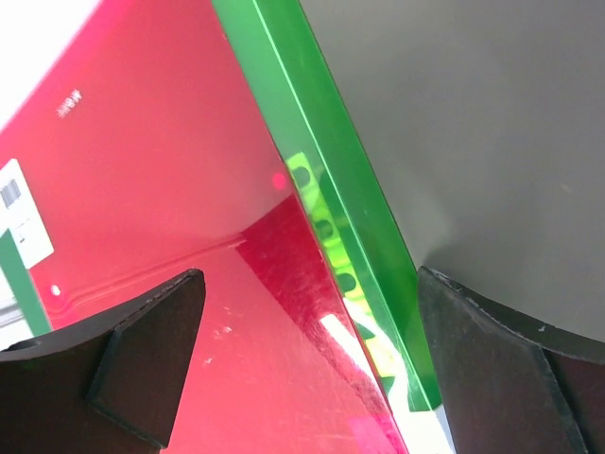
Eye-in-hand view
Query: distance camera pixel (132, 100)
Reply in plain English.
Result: Pixel (132, 100) is at a depth of 0.192m.
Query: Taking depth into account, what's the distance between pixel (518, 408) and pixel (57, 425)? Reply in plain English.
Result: The vector from pixel (518, 408) to pixel (57, 425) has a length of 0.090m.
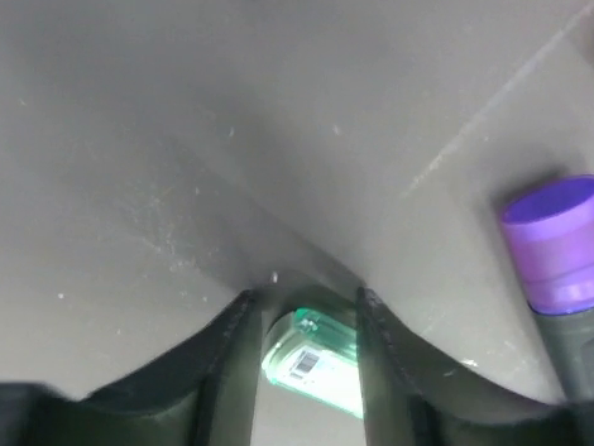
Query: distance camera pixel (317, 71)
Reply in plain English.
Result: Pixel (317, 71) is at a depth of 0.118m.
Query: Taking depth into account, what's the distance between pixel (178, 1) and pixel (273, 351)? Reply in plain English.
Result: The vector from pixel (178, 1) to pixel (273, 351) has a length of 0.099m.
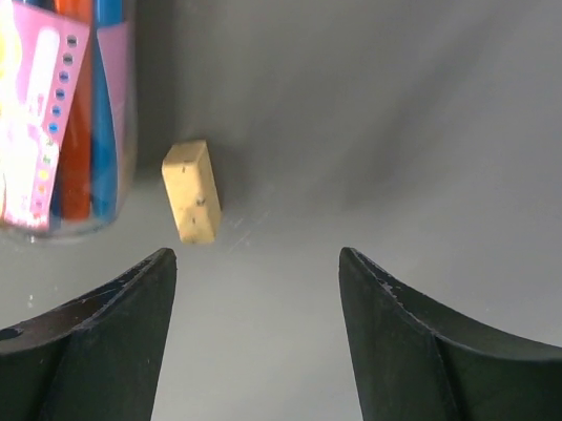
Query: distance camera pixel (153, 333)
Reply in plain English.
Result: Pixel (153, 333) is at a depth of 0.117m.
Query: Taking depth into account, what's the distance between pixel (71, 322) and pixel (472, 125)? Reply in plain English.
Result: The vector from pixel (71, 322) to pixel (472, 125) has a length of 0.141m.
